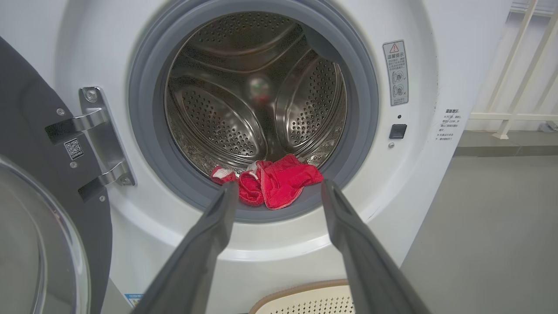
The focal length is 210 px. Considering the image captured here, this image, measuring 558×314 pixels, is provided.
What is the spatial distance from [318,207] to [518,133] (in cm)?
203.8

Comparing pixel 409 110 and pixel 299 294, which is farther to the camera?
pixel 299 294

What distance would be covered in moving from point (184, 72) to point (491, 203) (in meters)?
1.332

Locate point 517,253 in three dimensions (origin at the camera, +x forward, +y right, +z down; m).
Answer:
(0.691, 0.820, 0.288)

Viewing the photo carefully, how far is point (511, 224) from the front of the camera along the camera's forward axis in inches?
31.85

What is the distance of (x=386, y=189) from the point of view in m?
0.361

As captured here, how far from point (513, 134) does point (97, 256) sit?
2.289 metres

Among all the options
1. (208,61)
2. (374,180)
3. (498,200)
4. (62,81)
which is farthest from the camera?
(498,200)

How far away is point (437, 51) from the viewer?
24.7 cm

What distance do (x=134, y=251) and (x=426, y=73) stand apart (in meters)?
0.529

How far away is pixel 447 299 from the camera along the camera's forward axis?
564 mm

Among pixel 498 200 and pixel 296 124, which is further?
pixel 498 200

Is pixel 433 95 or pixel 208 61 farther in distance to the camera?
pixel 208 61

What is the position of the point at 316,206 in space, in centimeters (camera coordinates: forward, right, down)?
(37.7, 6.5, 6.6)

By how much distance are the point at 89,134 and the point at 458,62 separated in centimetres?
47.3

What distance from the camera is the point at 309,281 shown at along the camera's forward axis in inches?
17.96

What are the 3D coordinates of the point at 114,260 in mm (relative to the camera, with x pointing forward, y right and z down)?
(372, -299, 163)

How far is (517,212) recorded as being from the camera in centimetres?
87.0

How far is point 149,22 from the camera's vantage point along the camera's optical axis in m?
0.223

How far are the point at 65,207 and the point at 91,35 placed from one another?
192mm

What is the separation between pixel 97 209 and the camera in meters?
0.259

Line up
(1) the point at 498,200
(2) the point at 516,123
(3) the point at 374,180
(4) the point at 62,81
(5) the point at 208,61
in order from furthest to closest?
(2) the point at 516,123, (1) the point at 498,200, (5) the point at 208,61, (3) the point at 374,180, (4) the point at 62,81

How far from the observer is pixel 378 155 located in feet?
1.099
